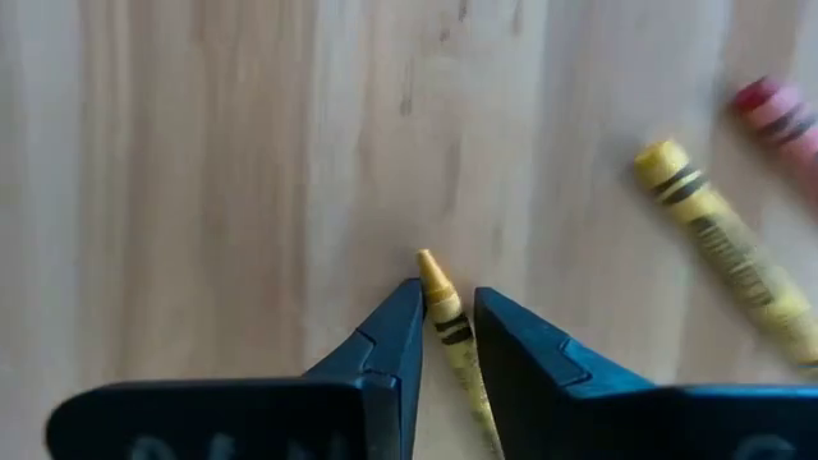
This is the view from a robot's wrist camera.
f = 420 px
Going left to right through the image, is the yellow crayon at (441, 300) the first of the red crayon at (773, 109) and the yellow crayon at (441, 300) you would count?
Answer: yes
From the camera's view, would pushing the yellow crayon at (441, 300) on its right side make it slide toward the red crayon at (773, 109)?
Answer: no
